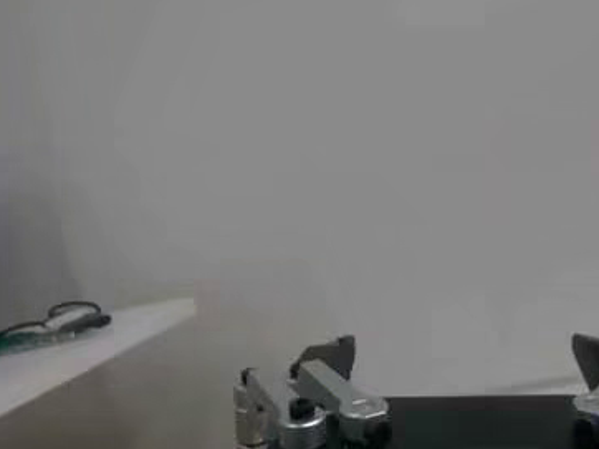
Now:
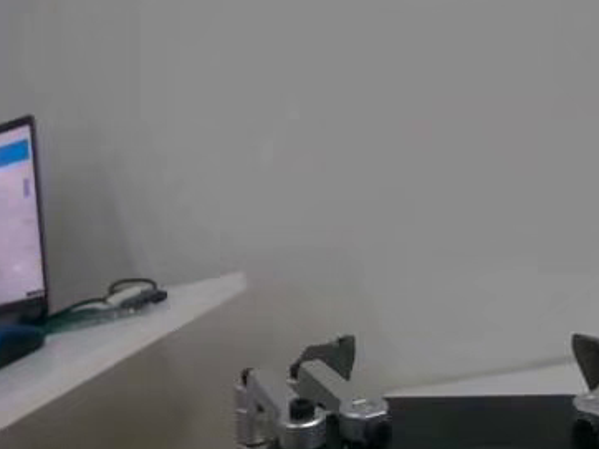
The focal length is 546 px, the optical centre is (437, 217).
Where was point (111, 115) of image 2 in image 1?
[61, 133]
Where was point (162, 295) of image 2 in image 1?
[106, 319]
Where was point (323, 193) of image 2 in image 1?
[277, 219]
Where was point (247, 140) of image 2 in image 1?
[202, 164]
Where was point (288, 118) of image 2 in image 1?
[245, 144]
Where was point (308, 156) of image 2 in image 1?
[263, 182]
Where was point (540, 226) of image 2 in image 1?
[489, 257]
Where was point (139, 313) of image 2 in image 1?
[81, 337]
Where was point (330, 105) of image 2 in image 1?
[287, 132]
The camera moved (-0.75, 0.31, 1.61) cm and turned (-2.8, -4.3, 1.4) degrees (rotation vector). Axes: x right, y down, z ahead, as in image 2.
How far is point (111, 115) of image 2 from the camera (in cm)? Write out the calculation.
In image 1: (61, 133)
Lens distortion: small
Corrected for the turn = (61, 133) rotated by (2.8, 4.3, -1.4) degrees = (114, 118)
Shift in x = 114 - 111 = 3 px, too small to triangulate
Estimated depth ≈ 73.8 cm
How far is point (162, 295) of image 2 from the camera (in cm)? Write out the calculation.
In image 1: (106, 319)
Lens distortion: small
Corrected for the turn = (106, 319) rotated by (2.8, 4.3, -1.4) degrees = (164, 295)
Shift in x = 164 - 162 = 2 px, too small to triangulate
Estimated depth ≈ 57.9 cm
